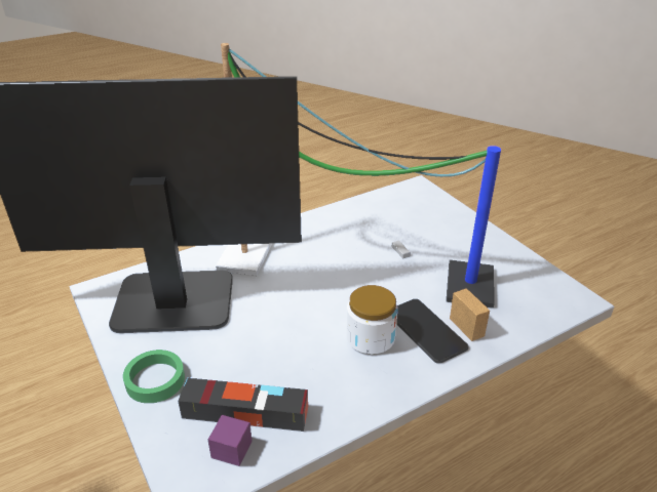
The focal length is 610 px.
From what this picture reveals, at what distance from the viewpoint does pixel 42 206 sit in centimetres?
104.5

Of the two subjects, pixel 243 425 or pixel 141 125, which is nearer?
pixel 243 425

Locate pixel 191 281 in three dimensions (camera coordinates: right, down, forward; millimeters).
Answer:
(-275, 71, 1227)

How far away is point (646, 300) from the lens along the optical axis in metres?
2.197

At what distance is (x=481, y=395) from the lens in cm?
184.3

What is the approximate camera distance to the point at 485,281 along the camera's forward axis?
1.221m

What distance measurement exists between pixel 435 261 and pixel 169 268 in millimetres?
549

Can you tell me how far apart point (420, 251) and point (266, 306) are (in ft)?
1.206

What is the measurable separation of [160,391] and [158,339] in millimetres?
147

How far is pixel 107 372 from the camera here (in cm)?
104.2

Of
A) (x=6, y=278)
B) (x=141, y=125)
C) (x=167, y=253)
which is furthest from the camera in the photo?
(x=6, y=278)

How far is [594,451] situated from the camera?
1.683 m

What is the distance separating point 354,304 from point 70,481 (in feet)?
3.454

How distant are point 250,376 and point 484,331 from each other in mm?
423

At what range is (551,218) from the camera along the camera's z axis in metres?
2.634

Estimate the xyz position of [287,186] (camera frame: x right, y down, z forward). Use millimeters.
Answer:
(-70, -103, 1051)

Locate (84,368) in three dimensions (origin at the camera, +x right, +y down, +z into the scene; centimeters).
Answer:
(-76.9, 38.7, 192.7)

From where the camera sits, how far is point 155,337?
111.0cm

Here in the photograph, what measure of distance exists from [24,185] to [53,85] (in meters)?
0.193

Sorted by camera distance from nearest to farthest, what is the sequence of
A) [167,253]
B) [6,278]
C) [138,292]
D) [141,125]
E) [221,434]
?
[221,434] < [141,125] < [167,253] < [138,292] < [6,278]

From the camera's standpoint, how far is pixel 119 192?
103.8 centimetres

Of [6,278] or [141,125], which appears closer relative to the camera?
[141,125]

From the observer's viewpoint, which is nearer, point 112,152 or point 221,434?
point 221,434
